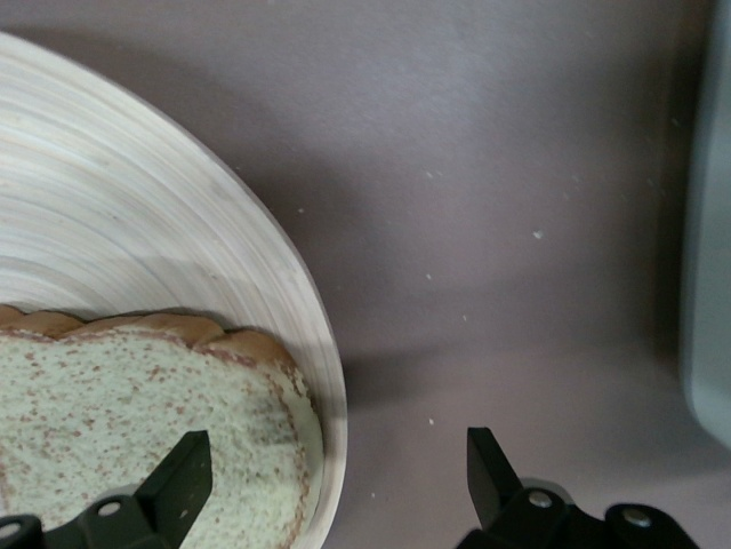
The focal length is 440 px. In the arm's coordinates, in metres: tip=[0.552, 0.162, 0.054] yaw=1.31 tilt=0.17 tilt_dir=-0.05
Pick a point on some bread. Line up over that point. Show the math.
Bread: pixel (99, 395)
Spot straight below the gripper: (339, 414)
Error right in the picture ≈ -0.094 m
Error up in the picture ≈ 0.012 m
Picture right, in the arm's axes = (cos(yaw), sin(yaw)) = (cos(1.31), sin(1.31)) = (0.258, 0.966)
Picture up, in the arm's axes = (-sin(yaw), cos(yaw)) = (-0.966, 0.258)
Move = error right · picture right + error up · picture up = -0.094 · (0.258, 0.966) + 0.012 · (-0.966, 0.258) = (-0.036, -0.088) m
Target = tip + move = (0.552, 0.162) + (-0.036, -0.088) = (0.516, 0.074) m
Length of the move = √((-0.036)² + (-0.088)²) = 0.095 m
Lined up to begin with (within 0.02 m)? 0.095 ≥ 0.02, so no
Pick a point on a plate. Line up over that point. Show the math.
Plate: pixel (126, 217)
Spot straight below the gripper: (339, 414)
Error right in the picture ≈ -0.079 m
Error up in the picture ≈ 0.079 m
Picture right, in the arm's axes = (cos(yaw), sin(yaw)) = (cos(1.31), sin(1.31)) = (0.258, 0.966)
Picture up, in the arm's axes = (-sin(yaw), cos(yaw)) = (-0.966, 0.258)
Move = error right · picture right + error up · picture up = -0.079 · (0.258, 0.966) + 0.079 · (-0.966, 0.258) = (-0.097, -0.056) m
Target = tip + move = (0.552, 0.162) + (-0.097, -0.056) = (0.455, 0.106) m
Length of the move = √((-0.097)² + (-0.056)²) = 0.112 m
Lined up to begin with (within 0.02 m)? 0.112 ≥ 0.02, so no
